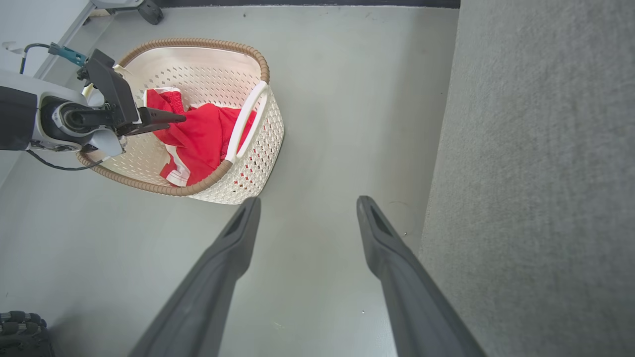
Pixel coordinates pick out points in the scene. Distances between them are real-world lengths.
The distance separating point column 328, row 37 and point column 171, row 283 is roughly 570 mm.
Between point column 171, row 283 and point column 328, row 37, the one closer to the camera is point column 171, row 283.
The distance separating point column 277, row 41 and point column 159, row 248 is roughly 496 mm.
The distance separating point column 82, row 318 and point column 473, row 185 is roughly 657 mm.
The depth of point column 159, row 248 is 453 mm.
